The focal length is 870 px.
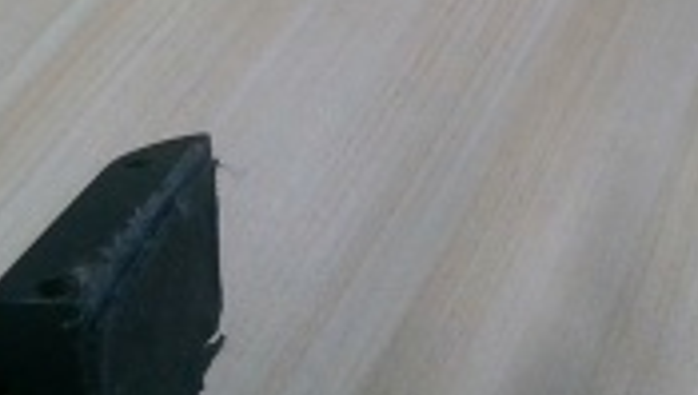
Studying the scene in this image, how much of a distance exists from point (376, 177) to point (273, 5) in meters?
0.048

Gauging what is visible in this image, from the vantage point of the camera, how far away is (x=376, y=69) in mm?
169

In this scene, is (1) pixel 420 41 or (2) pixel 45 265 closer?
(2) pixel 45 265

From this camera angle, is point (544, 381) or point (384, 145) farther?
point (384, 145)

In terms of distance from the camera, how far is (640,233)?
148 mm

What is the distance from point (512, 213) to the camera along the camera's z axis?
5.94 inches

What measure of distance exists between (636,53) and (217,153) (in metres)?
0.085

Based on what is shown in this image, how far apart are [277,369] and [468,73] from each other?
6.8 cm

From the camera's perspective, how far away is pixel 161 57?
0.566 feet

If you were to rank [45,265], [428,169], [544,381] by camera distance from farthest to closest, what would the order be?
[428,169] > [544,381] > [45,265]

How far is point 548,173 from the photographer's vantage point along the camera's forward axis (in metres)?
0.155

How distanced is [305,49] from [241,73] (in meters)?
0.014

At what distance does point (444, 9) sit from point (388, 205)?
49 mm

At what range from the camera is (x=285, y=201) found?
0.154 m

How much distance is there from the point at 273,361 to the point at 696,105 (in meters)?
0.093

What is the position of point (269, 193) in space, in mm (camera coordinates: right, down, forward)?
(-14, -1, 155)

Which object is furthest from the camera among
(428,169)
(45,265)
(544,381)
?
(428,169)

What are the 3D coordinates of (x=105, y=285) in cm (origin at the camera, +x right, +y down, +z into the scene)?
(-1.9, 0.7, 7.1)

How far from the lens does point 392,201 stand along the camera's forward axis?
15.3 cm

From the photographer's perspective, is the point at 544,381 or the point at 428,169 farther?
the point at 428,169

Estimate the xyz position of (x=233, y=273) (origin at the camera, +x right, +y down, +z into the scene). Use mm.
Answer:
(-19, 12, 147)

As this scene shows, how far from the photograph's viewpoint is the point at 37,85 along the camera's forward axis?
0.170 meters

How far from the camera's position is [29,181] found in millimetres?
158
